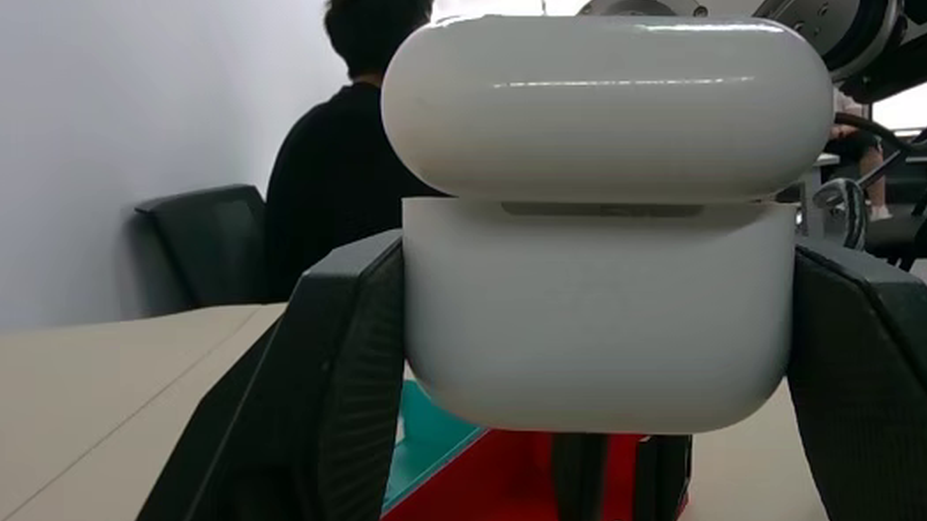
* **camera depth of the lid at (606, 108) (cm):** 7.7
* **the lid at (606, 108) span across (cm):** 2.2
